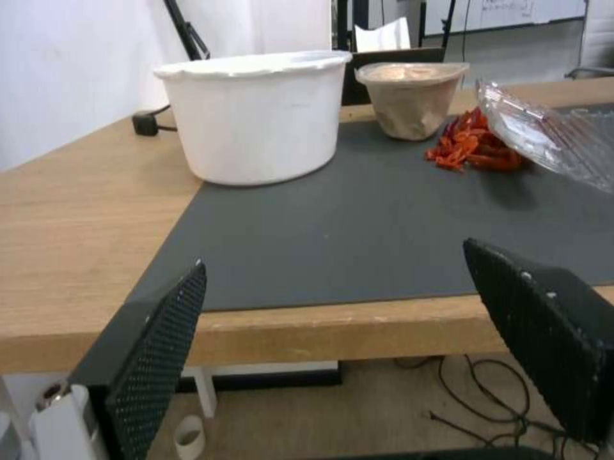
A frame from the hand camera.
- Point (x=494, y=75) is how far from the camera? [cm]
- approximately 254.9 centimeters
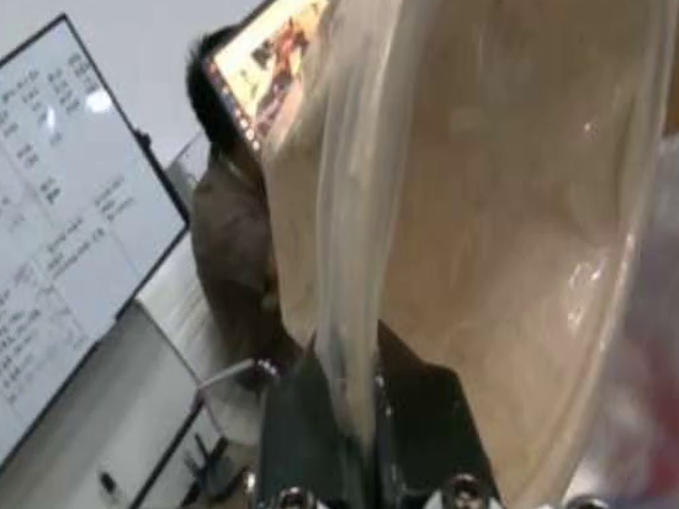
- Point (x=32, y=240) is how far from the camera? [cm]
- approximately 223.2 centimeters
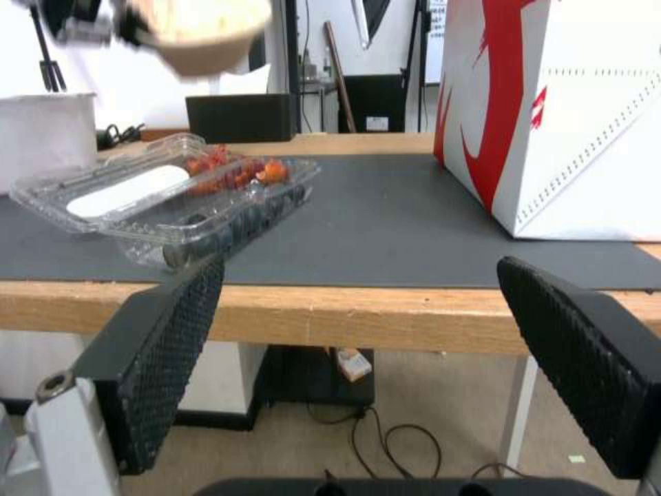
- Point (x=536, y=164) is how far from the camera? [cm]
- approximately 28.7 centimeters
